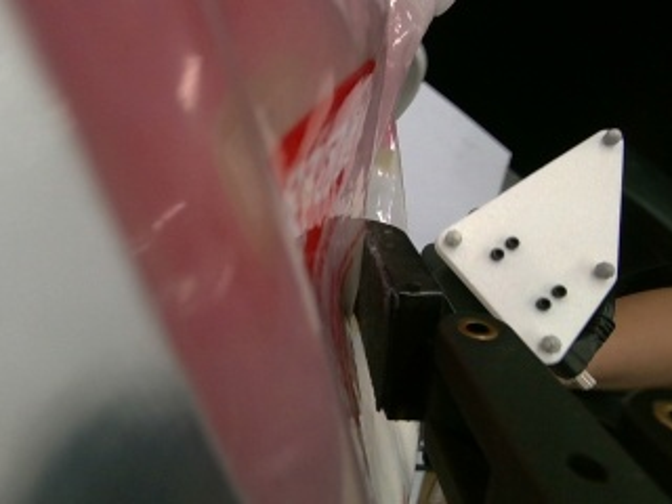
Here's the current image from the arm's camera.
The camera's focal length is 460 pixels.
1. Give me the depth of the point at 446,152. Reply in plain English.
It's about 49.7 cm away.
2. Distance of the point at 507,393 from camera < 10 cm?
yes
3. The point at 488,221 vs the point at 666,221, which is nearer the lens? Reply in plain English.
Looks like the point at 488,221.
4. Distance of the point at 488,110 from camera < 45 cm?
no
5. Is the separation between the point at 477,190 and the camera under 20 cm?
no
